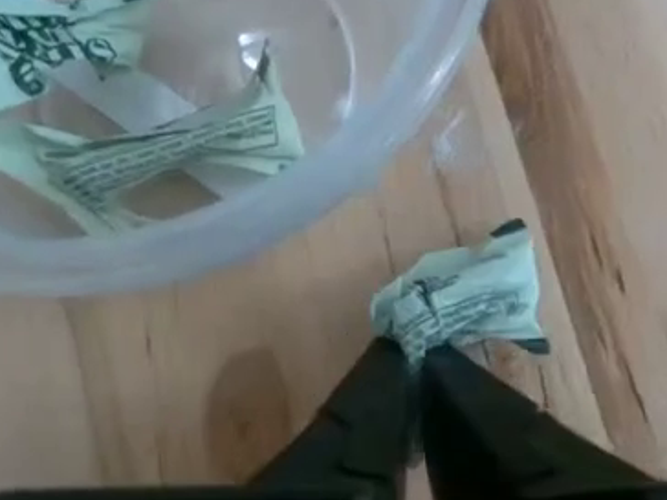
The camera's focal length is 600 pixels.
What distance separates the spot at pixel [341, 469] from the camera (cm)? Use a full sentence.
The z-distance from the camera to the spot at pixel [341, 469] is 6.1 centimetres.
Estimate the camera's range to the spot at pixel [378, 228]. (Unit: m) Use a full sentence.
Measured from the camera, the spot at pixel [378, 228] is 0.119 metres away.
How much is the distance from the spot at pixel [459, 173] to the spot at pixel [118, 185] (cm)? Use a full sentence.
The Euclidean distance from the spot at pixel [459, 173] to the spot at pixel [118, 185] measures 6.6 centimetres.
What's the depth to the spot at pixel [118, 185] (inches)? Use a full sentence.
The distance between the lens and the spot at pixel [118, 185] is 4.4 inches.
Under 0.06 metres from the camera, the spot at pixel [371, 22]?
no
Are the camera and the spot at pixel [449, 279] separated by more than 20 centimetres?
no
